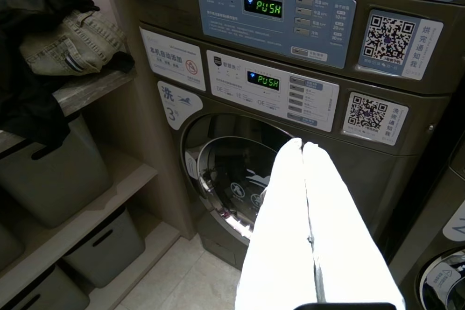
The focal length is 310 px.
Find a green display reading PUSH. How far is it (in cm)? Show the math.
Pixel: (256, 78)
Opposite edges: (247, 76), (279, 85)
Size in the image = √((279 − 247)² + (85 − 76)²) = 33 px
Real size ≈ 6.8 cm
Depth = focal length × real size / size in the image = 310 × 6.8 / 33 = 63.9 cm
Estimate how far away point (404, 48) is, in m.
0.45
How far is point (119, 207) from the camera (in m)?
1.14
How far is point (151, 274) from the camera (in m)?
1.33
